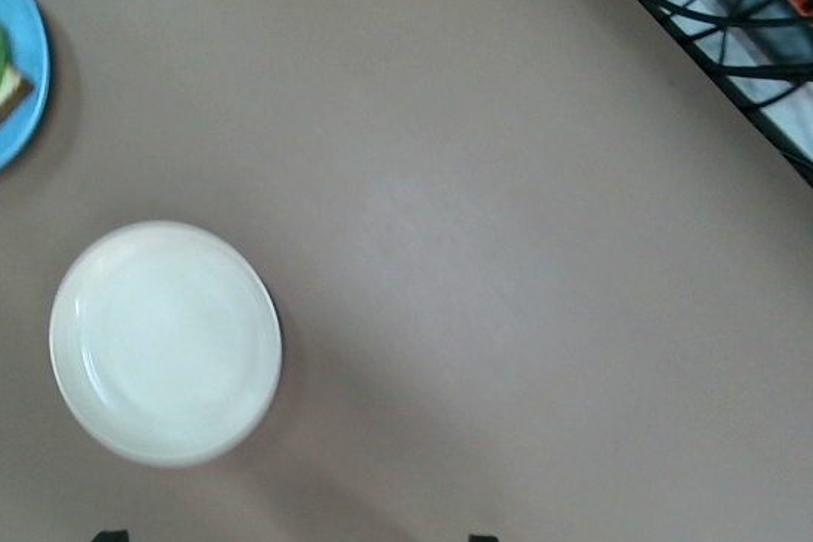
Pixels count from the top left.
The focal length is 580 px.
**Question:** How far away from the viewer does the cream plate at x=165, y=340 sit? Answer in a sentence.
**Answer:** From the lens, the cream plate at x=165, y=340 is about 49.6 cm away.

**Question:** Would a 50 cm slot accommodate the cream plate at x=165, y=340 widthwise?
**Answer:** Yes.

